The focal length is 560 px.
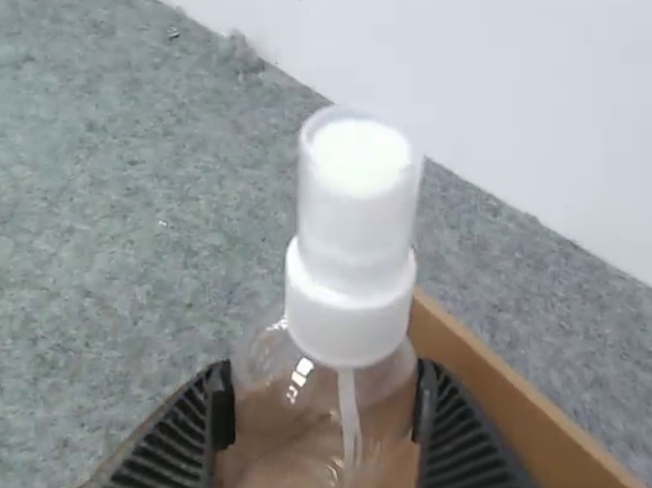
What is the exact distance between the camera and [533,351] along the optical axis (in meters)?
0.240

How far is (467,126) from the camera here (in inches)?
11.97

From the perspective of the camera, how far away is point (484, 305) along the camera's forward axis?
0.834 ft

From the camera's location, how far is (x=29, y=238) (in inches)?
9.61

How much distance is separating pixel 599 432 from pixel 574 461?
7.2 centimetres

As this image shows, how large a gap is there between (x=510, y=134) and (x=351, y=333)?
218 millimetres

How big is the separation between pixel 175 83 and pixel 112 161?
0.079 meters

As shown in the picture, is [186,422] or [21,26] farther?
[21,26]

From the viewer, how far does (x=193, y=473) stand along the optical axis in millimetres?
91

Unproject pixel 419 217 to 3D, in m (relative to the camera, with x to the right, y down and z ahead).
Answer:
(0.049, -0.014, 0.291)

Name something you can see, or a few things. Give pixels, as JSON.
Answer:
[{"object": "clear bottle", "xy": [296, 462]}]

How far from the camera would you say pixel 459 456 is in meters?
0.094

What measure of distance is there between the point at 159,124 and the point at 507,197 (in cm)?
19.5

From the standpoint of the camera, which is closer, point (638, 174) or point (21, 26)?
point (638, 174)

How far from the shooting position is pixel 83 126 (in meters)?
0.300

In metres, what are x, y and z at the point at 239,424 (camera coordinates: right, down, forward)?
(-0.019, 0.039, 0.122)

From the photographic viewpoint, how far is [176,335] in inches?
8.71

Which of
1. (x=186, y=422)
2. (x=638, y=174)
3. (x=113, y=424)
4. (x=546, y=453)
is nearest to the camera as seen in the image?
(x=186, y=422)
